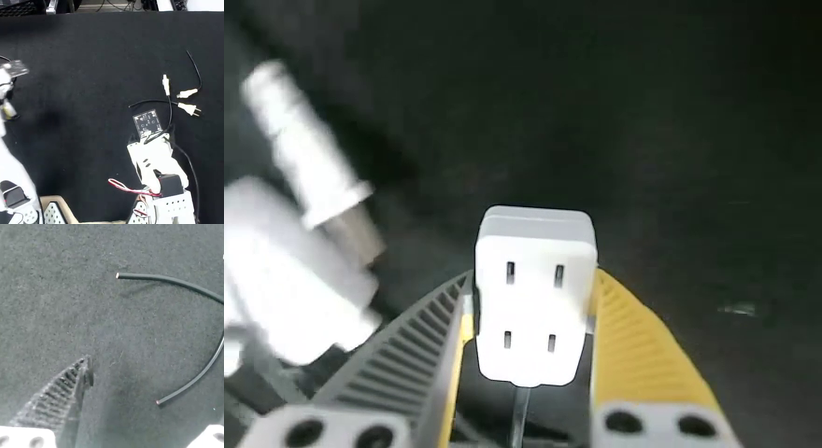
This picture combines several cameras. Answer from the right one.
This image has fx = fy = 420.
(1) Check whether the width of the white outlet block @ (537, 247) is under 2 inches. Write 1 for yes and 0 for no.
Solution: 1
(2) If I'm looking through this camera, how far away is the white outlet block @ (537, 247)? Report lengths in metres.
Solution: 0.105 metres
